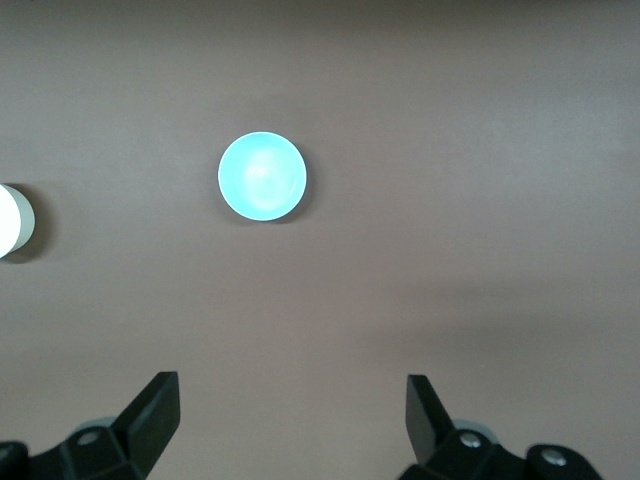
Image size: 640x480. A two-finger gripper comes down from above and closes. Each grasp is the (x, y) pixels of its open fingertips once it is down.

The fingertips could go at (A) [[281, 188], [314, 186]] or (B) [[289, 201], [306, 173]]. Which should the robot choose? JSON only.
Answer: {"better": "A", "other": "too_narrow"}

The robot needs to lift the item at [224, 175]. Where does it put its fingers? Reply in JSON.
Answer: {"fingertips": [[268, 156], [269, 130]]}

